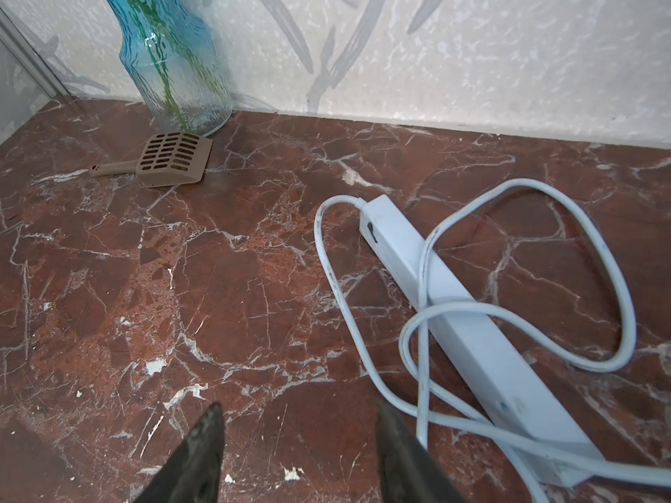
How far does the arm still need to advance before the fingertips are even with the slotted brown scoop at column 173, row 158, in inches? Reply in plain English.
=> For the fingertips to be even with the slotted brown scoop at column 173, row 158, the arm must advance 13.6 inches.
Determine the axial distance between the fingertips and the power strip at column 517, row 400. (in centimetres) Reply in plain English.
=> Depth-wise, along the approach, the power strip at column 517, row 400 lies in front of the fingers by 6.2 centimetres.
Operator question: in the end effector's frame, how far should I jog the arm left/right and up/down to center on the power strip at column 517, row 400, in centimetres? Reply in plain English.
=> The sideways and vertical offset from the gripper's axis to the power strip at column 517, row 400 is 14.1 centimetres to the right and 7.3 centimetres down.
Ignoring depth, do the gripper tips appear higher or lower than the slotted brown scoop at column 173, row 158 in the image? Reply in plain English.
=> In the image, the gripper tips appear lower than the slotted brown scoop at column 173, row 158.
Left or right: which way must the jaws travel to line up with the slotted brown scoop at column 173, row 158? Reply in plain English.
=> To line up with the slotted brown scoop at column 173, row 158, the gripper must shift left.
